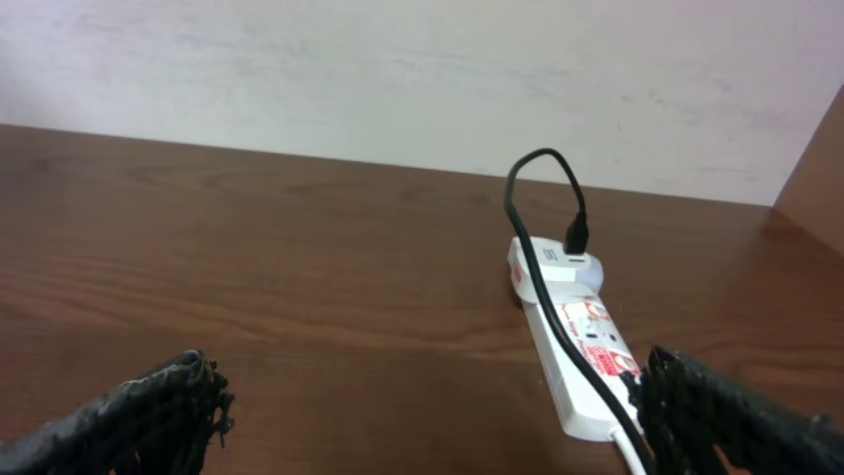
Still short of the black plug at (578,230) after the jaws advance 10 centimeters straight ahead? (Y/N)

Y.

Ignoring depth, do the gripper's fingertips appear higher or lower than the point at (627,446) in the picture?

In the picture, the gripper's fingertips appear higher than the point at (627,446).

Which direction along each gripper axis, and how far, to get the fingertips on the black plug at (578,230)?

Move 12.9 centimeters to the right, 7.0 centimeters down and 25.0 centimeters forward.

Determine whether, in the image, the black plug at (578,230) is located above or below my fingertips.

The black plug at (578,230) appears above the fingertips in the image.

